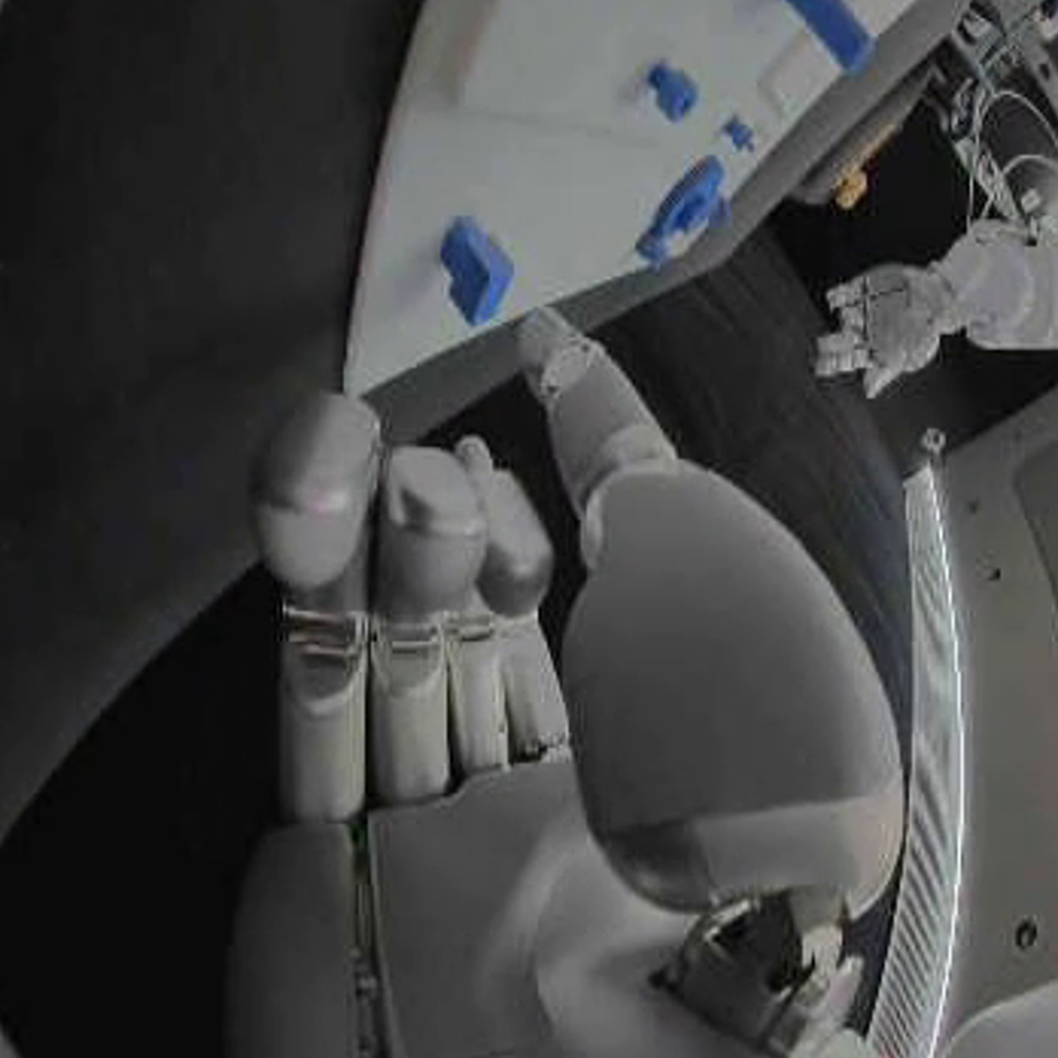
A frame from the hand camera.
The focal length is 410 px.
Q: What's the z-distance of the small blue block at pixel 478,269 from the camera? Measure in centimetres. Leave out the unit.
A: 11.9
Q: The small blue block at pixel 478,269 — how wide is it in reality? Measure in centimetres. Leave out the unit.
A: 2.0
